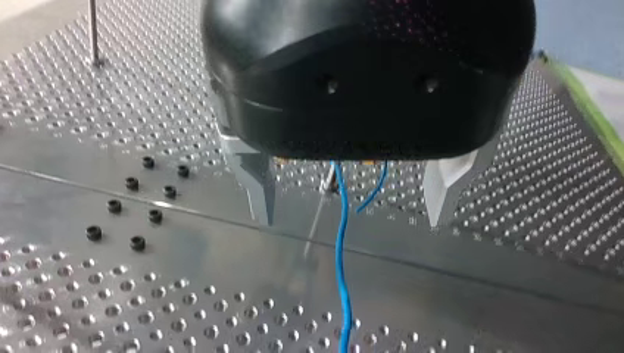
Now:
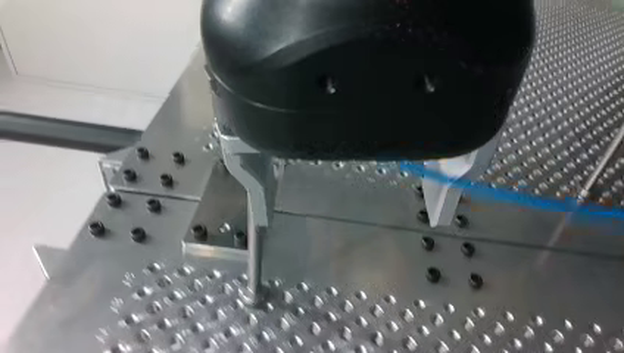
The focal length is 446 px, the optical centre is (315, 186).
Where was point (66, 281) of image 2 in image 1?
out of view
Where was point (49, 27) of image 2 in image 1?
out of view
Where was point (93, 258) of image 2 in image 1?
out of view
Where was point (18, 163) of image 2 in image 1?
out of view
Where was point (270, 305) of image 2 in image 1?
out of view
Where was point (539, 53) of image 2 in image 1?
hidden
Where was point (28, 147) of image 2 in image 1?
out of view
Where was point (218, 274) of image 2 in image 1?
out of view
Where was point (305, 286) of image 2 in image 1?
out of view
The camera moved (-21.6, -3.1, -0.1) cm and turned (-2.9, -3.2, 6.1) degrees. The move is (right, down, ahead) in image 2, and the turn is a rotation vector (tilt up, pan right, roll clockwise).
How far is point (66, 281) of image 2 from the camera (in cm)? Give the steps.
Same point in image 1: out of view, so can't triangulate
Depth: about 29.1 cm
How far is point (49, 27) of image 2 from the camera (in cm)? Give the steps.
Same point in image 1: out of view, so can't triangulate
Depth: about 152.0 cm
